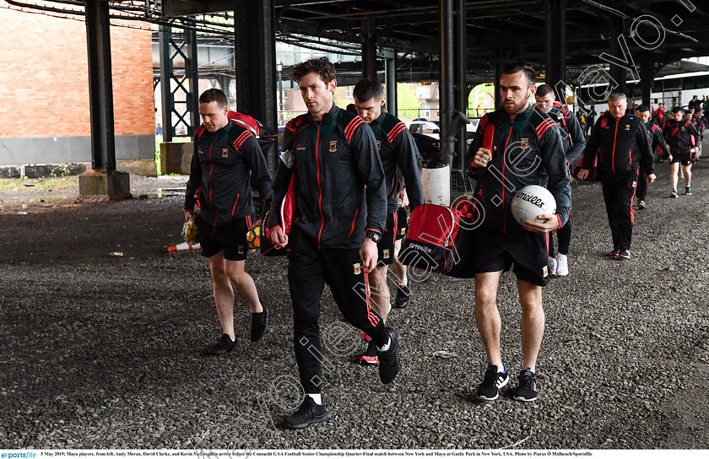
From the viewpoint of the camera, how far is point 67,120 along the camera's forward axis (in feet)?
94.9

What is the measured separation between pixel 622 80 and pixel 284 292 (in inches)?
1108

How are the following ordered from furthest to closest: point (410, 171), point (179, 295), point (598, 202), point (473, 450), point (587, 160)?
point (598, 202)
point (587, 160)
point (179, 295)
point (410, 171)
point (473, 450)

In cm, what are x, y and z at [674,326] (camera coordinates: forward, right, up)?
(692, 292, -89)

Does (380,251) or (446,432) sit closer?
(446,432)

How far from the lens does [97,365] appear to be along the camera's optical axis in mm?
5898

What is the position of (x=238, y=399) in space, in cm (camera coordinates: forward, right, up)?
(505, -77, -113)

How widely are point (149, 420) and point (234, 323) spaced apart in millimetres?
2573

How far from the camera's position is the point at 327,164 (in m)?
4.61

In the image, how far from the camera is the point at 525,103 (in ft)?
16.2

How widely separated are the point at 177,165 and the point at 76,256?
20.5 metres

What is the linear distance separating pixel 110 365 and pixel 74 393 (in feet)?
2.16

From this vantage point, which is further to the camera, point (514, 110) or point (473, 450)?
point (514, 110)

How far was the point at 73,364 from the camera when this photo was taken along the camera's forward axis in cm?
596

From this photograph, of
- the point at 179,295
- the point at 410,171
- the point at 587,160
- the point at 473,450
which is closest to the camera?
the point at 473,450

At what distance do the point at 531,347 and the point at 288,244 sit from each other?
1.77 m

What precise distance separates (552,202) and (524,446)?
1.49 m

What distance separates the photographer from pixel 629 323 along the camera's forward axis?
7031mm

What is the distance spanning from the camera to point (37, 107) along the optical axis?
28266mm

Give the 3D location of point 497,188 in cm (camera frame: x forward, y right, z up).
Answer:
(501, 94, 27)

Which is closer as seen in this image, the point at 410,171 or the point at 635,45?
the point at 410,171

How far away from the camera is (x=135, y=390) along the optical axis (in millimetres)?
5285

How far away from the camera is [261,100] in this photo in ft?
44.6
